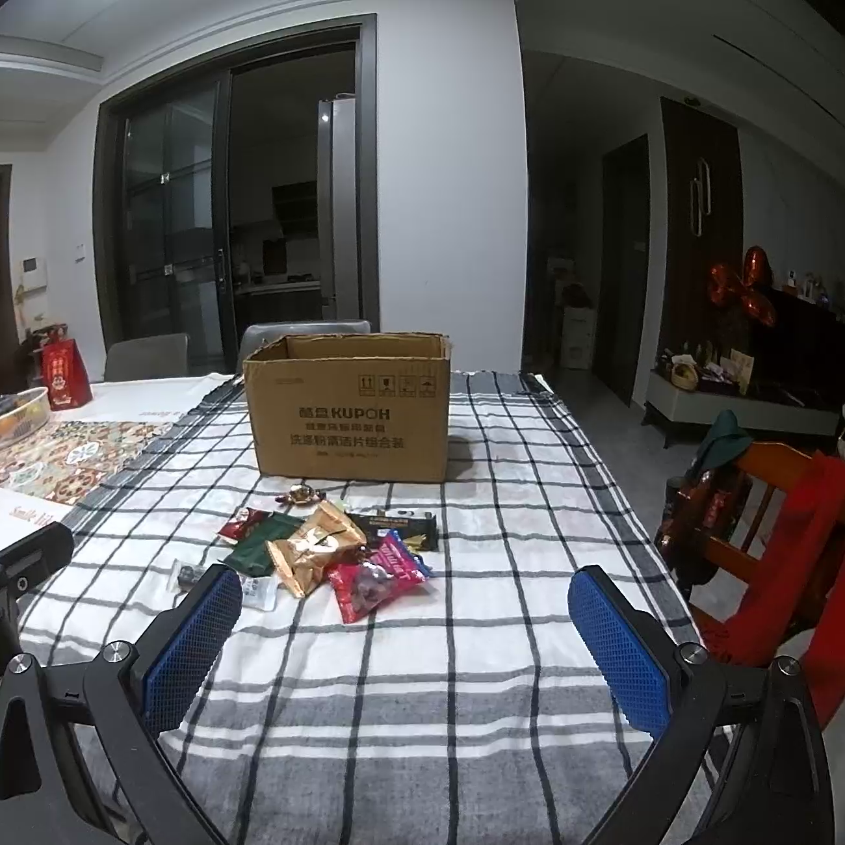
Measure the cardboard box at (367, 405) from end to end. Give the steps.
Physical span ≈ 22.8 cm
Endpoints: (248, 402), (448, 408)
Apparent span = √((448 − 248)² + (408 − 402)²) = 200 px
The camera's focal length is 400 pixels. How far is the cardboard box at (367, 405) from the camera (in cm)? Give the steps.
Depth = focal length × physical span ÷ apparent span = 400 × 22.8 ÷ 200 = 45.6 cm
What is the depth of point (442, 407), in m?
0.424
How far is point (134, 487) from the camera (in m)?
0.463
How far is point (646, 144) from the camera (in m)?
1.799
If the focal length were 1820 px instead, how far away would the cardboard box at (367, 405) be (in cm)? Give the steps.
Depth = focal length × physical span ÷ apparent span = 1820 × 22.8 ÷ 200 = 207.5 cm
